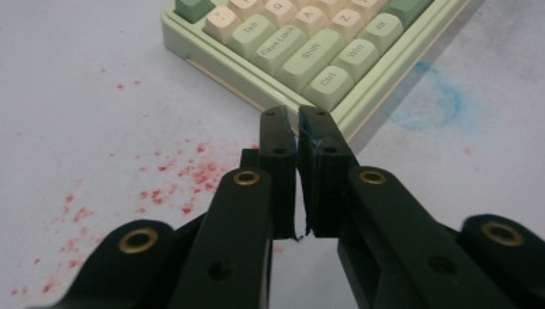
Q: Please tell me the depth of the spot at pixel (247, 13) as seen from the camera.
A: About 7.0 inches
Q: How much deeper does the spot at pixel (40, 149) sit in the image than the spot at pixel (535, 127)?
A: About 1.5 inches
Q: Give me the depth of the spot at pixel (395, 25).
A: About 6.4 inches
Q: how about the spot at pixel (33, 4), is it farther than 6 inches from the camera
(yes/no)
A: Yes
